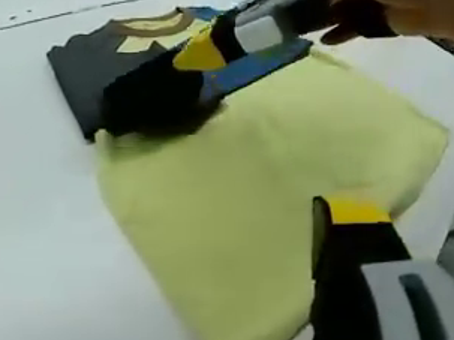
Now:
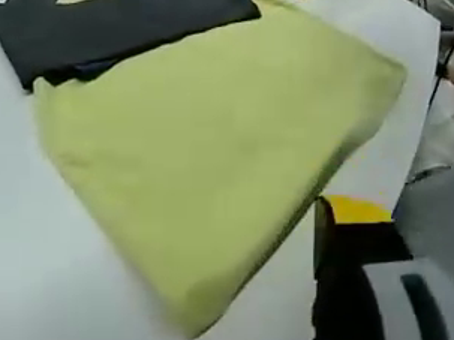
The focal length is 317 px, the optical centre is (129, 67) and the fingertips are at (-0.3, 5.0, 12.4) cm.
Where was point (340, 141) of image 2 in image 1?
[385, 202]
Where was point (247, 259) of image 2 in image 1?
[292, 318]
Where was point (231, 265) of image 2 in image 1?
[275, 323]
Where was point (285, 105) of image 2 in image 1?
[334, 164]
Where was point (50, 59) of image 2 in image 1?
[111, 108]
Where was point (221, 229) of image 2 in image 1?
[270, 288]
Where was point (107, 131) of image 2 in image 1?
[167, 187]
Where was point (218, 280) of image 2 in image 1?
[262, 337]
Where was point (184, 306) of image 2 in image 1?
out of view
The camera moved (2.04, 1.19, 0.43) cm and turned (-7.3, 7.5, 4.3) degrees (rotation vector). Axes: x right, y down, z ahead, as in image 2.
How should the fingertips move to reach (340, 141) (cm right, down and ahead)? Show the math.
In image 1: (385, 202)
Lens distortion: too large to triangulate
Depth by eye: about 20.8 cm
Right of the camera: about 17.0 cm
Down from the camera: about 5.9 cm
From the fingertips = (right, down, depth) - fingertips = (17.0, 5.9, 20.8) - (-0.3, 5.0, 12.4) = (17.3, 0.9, 8.4) cm
Would closing now pinch that exact spot? no
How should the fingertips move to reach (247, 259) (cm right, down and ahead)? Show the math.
In image 1: (292, 318)
Lens distortion: too large to triangulate
Depth by eye: about 14.7 cm
Right of the camera: about 6.7 cm
Down from the camera: about 10.9 cm
From the fingertips = (right, down, depth) - fingertips = (6.7, 10.9, 14.7) - (-0.3, 5.0, 12.4) = (7.0, 5.9, 2.3) cm
Would closing now pinch that exact spot? no
